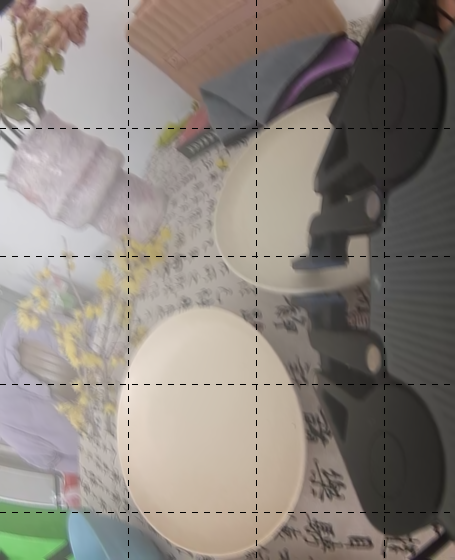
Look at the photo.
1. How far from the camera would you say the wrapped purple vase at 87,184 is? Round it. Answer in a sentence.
From where the picture was taken, the wrapped purple vase at 87,184 is about 0.29 m away.
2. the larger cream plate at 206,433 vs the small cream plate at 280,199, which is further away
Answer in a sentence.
Of the two, the larger cream plate at 206,433 and the small cream plate at 280,199, the farther is the small cream plate.
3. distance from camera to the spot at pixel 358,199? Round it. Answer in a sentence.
The camera is separated from the spot at pixel 358,199 by 0.07 m.
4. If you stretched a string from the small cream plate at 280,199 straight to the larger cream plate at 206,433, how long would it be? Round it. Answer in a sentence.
The 3D distance between the small cream plate at 280,199 and the larger cream plate at 206,433 comes to 0.20 m.
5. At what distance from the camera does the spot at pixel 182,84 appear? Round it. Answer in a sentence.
The spot at pixel 182,84 sits 0.35 m from the camera.
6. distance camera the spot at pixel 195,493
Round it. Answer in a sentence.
By my estimate, the spot at pixel 195,493 is 0.16 m from the camera.
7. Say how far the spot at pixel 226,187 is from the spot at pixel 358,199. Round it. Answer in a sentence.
The distance of the spot at pixel 226,187 from the spot at pixel 358,199 is about 0.18 m.
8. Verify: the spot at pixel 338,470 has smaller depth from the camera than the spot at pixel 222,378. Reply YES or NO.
YES
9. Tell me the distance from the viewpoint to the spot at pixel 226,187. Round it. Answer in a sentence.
Seen from the camera, the spot at pixel 226,187 lies at a depth of 0.23 m.
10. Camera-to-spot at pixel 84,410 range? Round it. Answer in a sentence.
Along the camera's viewing axis, the spot at pixel 84,410 is 0.25 m out.
